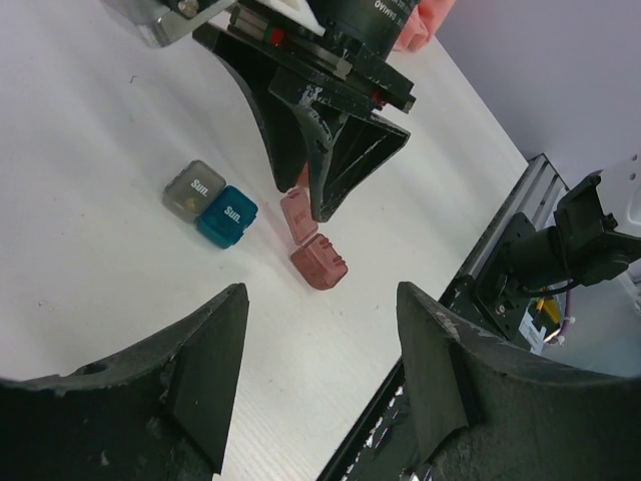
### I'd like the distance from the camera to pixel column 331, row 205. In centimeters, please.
About 25.0 cm

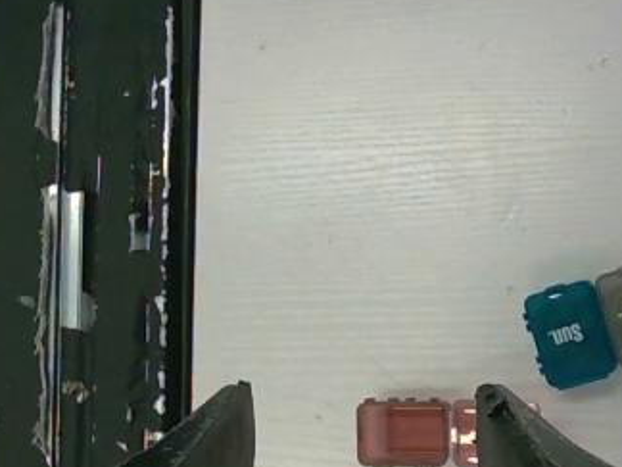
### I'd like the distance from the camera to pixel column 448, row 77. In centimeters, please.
About 34.1 cm

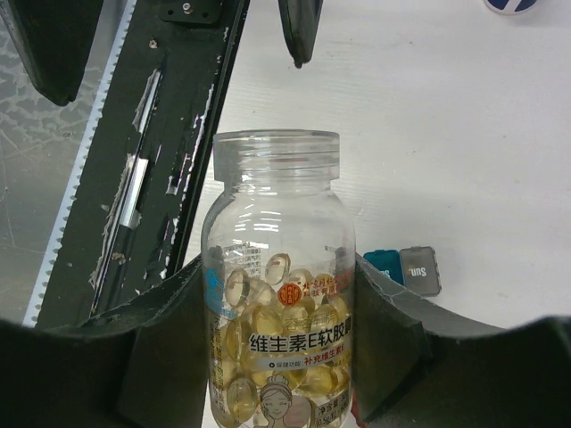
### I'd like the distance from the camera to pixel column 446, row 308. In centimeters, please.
About 28.7 cm

